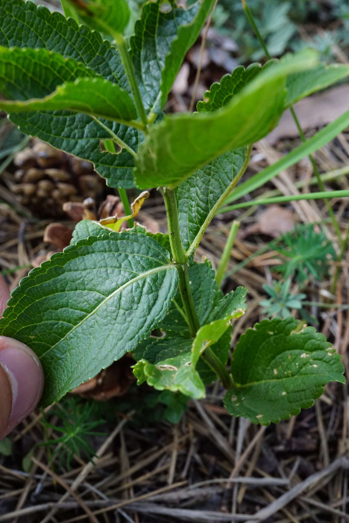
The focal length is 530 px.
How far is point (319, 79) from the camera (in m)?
0.14
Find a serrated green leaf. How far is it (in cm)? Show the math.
Position in the image: (217, 170)
Endpoints: (189, 250), (242, 66)
Size in the image = √((242 - 189)² + (250 - 66)²) = 191 px
True size ≈ 6.4 cm
Distance from the camera = focal length × true size / size in the image = 530 × 6.4 / 191 = 17.8 cm
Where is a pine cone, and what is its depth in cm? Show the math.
Position in the image: (53, 179)
Endpoints: (14, 172), (103, 190)
Size in the image = √((103 - 14)² + (190 - 172)²) = 91 px
True size ≈ 5.5 cm
Distance from the camera = focal length × true size / size in the image = 530 × 5.5 / 91 = 32.0 cm
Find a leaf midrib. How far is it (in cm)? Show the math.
Position in the image: (107, 299)
Endpoints: (40, 356), (172, 263)
Size in the image = √((172 - 40)² + (356 - 263)²) = 161 px
True size ≈ 5.1 cm
Distance from the camera = focal length × true size / size in the image = 530 × 5.1 / 161 = 16.8 cm
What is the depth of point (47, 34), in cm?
15.9
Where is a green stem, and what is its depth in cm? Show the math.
Position in the image: (186, 284)
Endpoints: (161, 189), (227, 388)
Size in the image = √((227 - 161)² + (388 - 189)²) = 210 px
True size ≈ 6.9 cm
Distance from the camera = focal length × true size / size in the image = 530 × 6.9 / 210 = 17.4 cm
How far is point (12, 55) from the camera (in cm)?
13.3
